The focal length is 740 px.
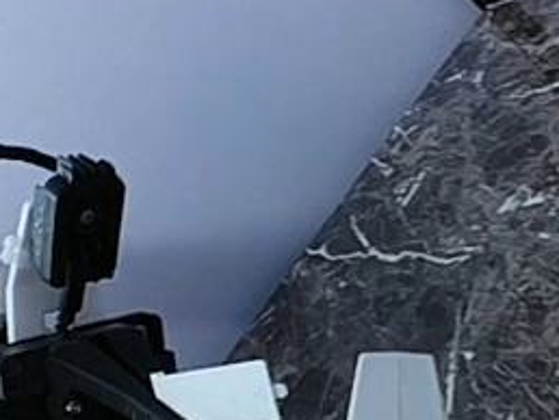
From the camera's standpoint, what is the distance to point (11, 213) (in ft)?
2.436

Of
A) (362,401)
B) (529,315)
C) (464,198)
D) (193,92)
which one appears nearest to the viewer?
(362,401)

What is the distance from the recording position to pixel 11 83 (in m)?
0.724

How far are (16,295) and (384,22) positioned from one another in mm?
606

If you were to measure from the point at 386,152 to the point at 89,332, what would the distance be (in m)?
0.500

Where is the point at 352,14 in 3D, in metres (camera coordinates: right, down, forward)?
(0.077, -0.218, 0.806)

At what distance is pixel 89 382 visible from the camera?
29.3 centimetres

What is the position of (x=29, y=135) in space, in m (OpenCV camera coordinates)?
(-0.258, -0.078, 0.736)

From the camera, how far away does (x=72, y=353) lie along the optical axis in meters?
0.303

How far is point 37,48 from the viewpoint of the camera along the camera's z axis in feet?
2.384

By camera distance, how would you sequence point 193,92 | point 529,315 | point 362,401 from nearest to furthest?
point 362,401 → point 529,315 → point 193,92

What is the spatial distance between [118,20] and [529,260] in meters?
0.491

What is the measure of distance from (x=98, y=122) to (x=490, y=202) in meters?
0.413

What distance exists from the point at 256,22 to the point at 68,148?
237mm

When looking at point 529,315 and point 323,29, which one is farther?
point 323,29

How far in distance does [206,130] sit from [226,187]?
2.50 inches

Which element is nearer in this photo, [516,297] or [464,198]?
[516,297]

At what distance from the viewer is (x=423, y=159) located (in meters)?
0.687

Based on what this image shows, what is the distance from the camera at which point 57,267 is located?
0.308 m

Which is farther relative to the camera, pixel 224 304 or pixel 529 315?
pixel 224 304

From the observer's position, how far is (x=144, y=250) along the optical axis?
780mm

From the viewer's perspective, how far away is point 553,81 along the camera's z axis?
579 mm

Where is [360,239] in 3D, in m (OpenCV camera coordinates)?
(0.076, 0.027, 0.690)
